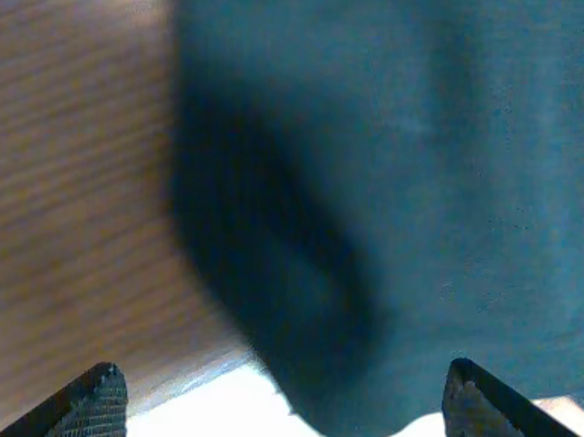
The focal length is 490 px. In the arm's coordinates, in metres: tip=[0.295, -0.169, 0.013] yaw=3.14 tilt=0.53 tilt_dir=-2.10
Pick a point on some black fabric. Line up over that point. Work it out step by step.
Black fabric: pixel (463, 156)
Spot straight below the gripper: (242, 351)
Offset right in the picture: about 0.061 m
Offset up in the picture: about 0.049 m
Picture right, in the arm's axes = (cos(yaw), sin(yaw)) = (cos(3.14), sin(3.14)) = (-1.000, 0.002)
Picture up, in the arm's axes = (-sin(yaw), cos(yaw)) = (-0.002, -1.000)
Move = offset right * picture right + offset up * picture up = 0.061 * (-1.000, 0.002) + 0.049 * (-0.002, -1.000) = (-0.061, -0.049) m
Target = tip + move = (0.295, -0.169) + (-0.061, -0.049) = (0.234, -0.218) m
Length of the move = sqrt((-0.061)^2 + (-0.049)^2) = 0.078 m
Lined up before the move (within 0.02 m)? 0.078 >= 0.02, so no
